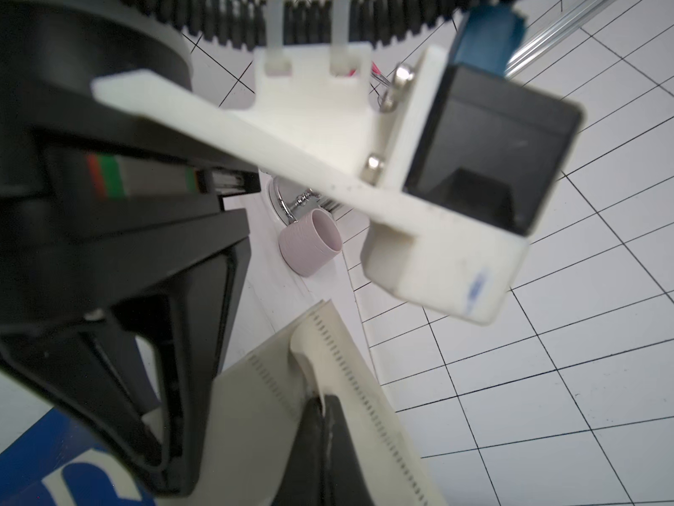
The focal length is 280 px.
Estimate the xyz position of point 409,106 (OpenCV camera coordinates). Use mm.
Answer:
(16, -30, 63)

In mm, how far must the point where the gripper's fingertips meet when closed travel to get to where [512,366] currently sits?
523

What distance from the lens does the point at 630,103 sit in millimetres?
507

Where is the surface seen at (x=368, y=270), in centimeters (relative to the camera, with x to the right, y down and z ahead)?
(0.8, 0.4, 7.4)

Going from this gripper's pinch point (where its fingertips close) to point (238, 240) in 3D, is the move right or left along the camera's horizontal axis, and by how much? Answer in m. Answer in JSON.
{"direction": "left", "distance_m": 0.032}

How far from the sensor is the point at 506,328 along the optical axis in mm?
520

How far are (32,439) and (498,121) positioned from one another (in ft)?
1.058

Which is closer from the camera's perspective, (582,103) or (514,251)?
(514,251)

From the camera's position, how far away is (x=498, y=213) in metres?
0.065

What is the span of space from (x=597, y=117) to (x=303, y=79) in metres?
0.685

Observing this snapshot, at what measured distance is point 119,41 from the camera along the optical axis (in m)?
0.066

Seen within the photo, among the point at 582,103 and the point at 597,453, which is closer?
the point at 597,453

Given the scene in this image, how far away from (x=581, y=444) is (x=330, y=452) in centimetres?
54.8

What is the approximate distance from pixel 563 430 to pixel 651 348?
16.0 centimetres

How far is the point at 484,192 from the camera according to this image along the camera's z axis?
64 millimetres

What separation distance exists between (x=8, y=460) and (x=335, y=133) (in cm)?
29.4

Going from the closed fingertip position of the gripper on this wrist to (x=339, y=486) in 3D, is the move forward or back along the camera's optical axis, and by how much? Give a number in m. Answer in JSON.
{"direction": "back", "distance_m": 0.035}

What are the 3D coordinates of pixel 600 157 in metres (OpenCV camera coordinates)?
(0.453, -0.154, 0.513)

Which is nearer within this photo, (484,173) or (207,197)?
(484,173)

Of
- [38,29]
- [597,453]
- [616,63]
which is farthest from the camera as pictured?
[616,63]

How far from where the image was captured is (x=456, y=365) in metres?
0.551

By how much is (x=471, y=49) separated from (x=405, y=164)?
0.027m

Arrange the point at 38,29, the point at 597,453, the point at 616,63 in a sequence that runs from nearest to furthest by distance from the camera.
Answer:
the point at 38,29 < the point at 597,453 < the point at 616,63

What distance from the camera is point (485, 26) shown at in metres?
0.062

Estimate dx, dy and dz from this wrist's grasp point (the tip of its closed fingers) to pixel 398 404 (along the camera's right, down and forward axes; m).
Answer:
(0.130, 0.241, 0.496)

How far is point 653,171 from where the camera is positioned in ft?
1.529

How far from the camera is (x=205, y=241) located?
0.263 feet
